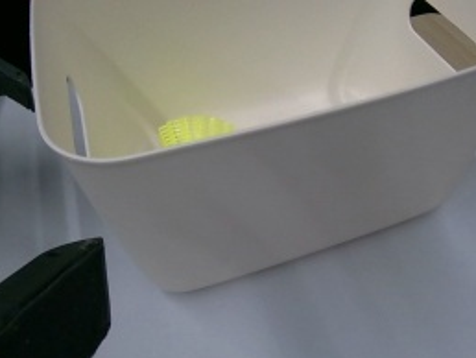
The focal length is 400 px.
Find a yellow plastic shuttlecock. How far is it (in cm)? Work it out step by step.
Pixel: (190, 128)
Edges: (158, 135), (223, 121)
Span in the image = √((223 − 158)² + (135 − 121)²) = 66 px
Actual span ≈ 4.9 cm
Distance from the camera = focal length × actual span / span in the image = 400 × 4.9 / 66 = 29.7 cm
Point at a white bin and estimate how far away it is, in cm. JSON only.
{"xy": [362, 122], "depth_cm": 18.1}
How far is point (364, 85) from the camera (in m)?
0.372
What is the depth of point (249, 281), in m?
0.289
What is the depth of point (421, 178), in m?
0.251
